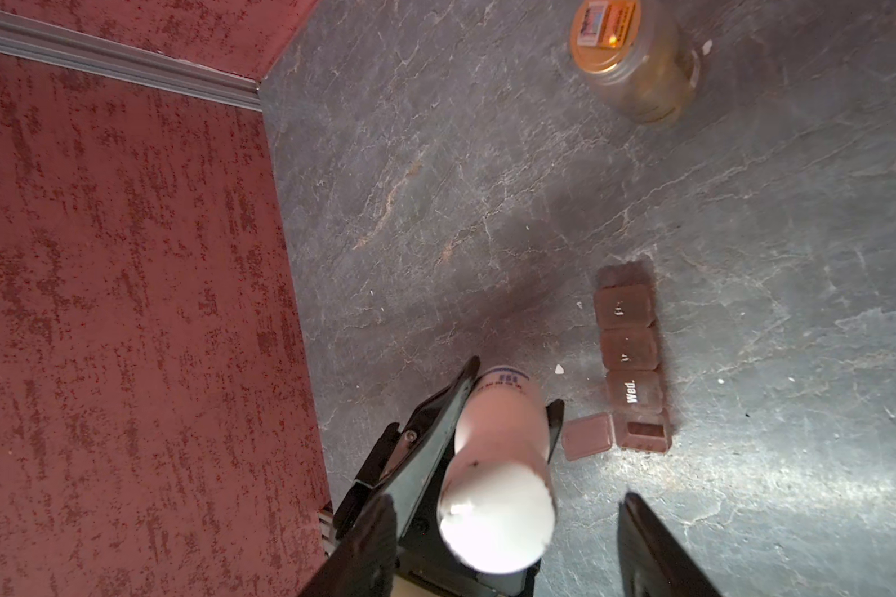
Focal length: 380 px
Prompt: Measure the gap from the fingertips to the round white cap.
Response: about 0.005 m

